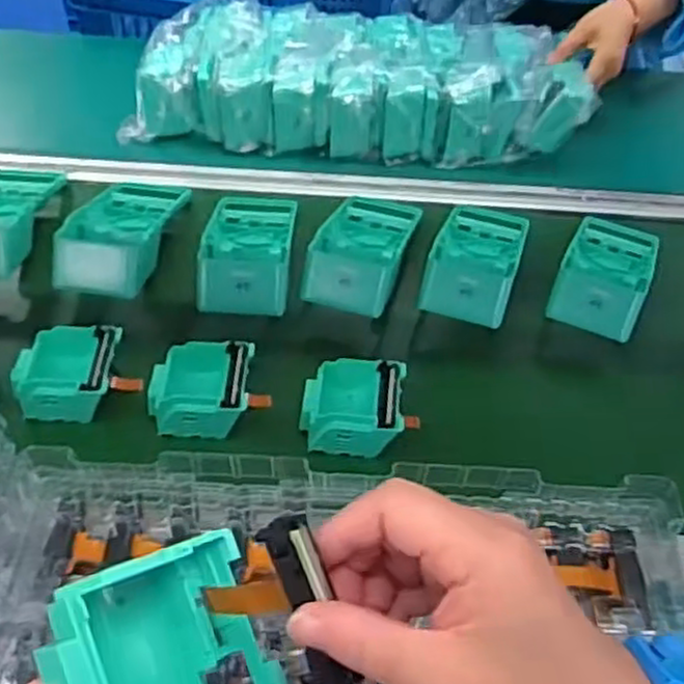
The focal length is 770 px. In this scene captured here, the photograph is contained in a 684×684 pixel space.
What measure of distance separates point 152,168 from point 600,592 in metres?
0.69

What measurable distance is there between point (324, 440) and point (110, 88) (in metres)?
0.84

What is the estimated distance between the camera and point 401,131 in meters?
0.90

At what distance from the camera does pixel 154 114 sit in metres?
0.91

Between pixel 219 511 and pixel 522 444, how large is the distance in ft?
1.39

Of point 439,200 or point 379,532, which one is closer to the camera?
point 379,532

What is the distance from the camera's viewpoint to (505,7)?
101.3cm

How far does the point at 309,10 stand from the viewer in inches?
40.01

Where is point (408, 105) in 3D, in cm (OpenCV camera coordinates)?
(7.4, -26.1, 88.0)

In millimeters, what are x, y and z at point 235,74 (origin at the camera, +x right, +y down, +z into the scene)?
(-117, -291, 875)

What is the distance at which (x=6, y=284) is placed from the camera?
0.75 metres

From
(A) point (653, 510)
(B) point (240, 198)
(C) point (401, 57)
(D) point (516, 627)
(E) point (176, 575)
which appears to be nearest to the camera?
(D) point (516, 627)

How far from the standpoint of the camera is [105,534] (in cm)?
44.4

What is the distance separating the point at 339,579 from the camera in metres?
0.28

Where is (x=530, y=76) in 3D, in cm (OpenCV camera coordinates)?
(22.0, -30.8, 92.4)

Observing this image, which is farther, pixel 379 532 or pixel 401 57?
pixel 401 57

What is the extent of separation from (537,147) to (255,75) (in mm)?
338

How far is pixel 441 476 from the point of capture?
46.2 centimetres

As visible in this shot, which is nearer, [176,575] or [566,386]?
[176,575]

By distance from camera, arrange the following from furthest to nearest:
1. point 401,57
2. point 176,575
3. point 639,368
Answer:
point 401,57 > point 639,368 > point 176,575

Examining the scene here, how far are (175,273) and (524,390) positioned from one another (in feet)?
1.19

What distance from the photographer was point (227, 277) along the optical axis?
0.70 m

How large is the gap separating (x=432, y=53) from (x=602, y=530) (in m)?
0.68
